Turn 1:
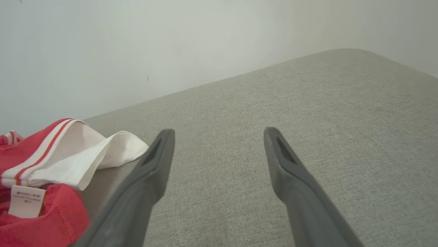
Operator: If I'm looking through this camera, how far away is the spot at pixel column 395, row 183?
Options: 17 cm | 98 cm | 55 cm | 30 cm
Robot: 17 cm
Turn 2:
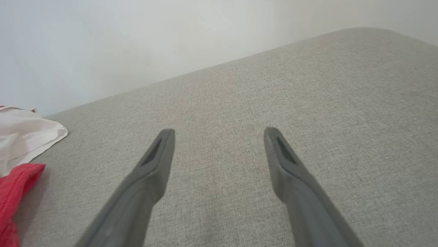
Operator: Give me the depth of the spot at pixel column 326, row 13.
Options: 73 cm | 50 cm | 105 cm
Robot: 50 cm
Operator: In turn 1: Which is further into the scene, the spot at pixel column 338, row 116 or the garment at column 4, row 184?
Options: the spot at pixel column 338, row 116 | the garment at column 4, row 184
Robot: the spot at pixel column 338, row 116
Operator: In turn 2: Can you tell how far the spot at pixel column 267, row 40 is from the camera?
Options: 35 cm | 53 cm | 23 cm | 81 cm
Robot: 53 cm
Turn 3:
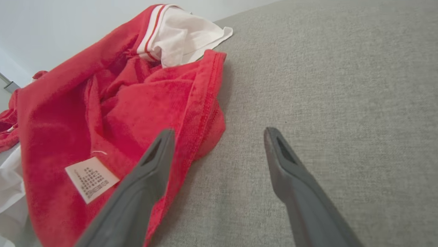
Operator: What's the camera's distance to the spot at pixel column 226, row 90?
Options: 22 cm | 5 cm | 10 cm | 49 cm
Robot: 22 cm
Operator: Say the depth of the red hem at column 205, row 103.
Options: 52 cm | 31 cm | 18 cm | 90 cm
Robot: 18 cm
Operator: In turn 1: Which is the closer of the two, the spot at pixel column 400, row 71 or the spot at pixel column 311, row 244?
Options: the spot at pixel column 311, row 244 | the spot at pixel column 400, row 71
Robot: the spot at pixel column 311, row 244
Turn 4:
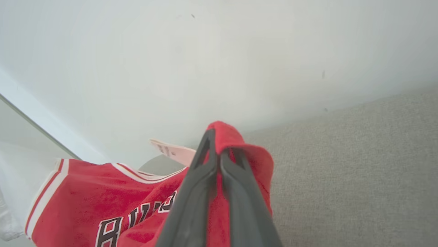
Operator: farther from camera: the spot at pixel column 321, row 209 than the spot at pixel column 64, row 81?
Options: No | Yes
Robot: No
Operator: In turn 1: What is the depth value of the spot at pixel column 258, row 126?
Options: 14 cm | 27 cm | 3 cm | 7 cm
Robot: 27 cm
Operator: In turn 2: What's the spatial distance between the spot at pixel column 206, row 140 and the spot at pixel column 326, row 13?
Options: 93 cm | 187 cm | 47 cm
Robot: 47 cm
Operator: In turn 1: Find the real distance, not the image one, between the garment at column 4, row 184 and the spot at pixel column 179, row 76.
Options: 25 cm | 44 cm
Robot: 44 cm
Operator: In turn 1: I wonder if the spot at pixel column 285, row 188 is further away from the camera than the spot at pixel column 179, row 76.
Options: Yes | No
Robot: No
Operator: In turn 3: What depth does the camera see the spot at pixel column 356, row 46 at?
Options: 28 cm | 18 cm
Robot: 18 cm
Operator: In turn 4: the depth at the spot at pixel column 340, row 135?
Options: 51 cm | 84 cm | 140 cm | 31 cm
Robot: 31 cm
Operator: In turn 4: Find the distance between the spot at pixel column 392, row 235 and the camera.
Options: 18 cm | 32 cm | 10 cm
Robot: 18 cm
